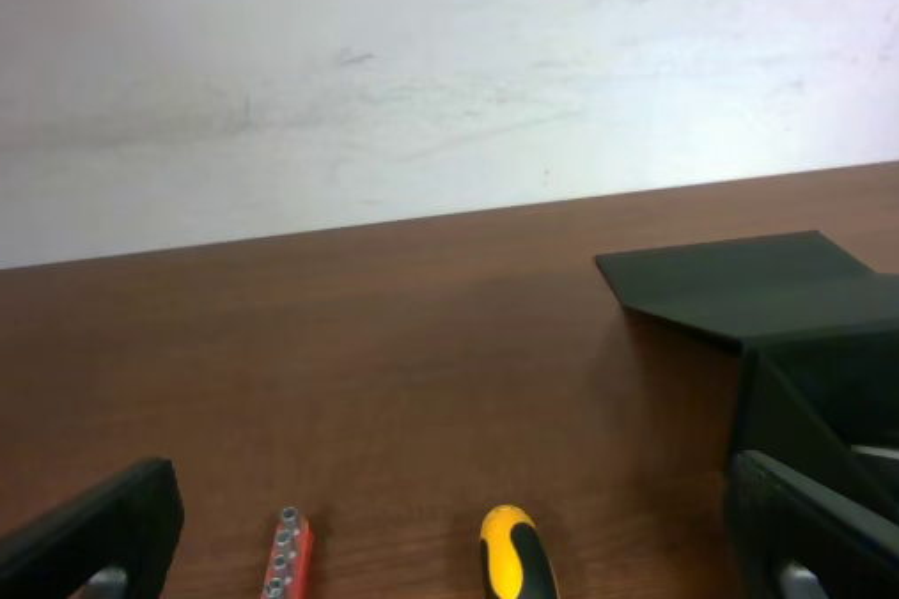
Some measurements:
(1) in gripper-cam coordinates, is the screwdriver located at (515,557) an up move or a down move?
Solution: down
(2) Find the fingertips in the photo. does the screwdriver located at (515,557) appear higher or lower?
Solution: lower
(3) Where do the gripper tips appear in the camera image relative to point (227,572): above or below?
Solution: above
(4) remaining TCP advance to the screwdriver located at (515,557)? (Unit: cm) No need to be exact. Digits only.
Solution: 9
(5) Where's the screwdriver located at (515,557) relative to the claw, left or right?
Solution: right
